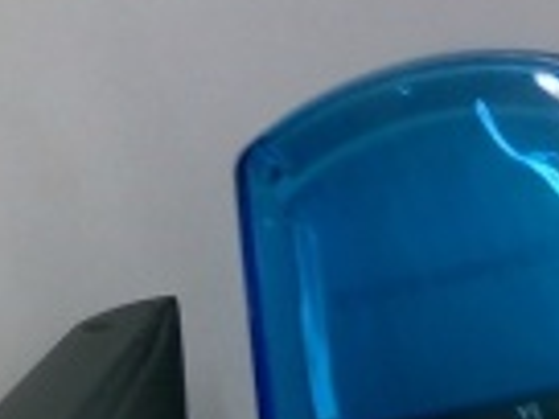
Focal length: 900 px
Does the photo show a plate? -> no
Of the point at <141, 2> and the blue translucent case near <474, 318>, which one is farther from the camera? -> the point at <141, 2>
